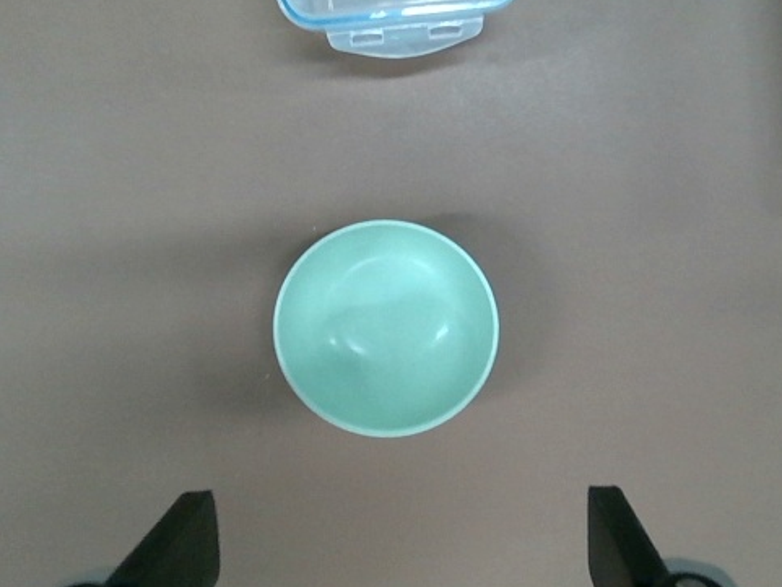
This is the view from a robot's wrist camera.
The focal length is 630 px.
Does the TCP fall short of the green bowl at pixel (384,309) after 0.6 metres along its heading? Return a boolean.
false
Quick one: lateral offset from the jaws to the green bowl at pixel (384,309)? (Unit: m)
left by 0.026
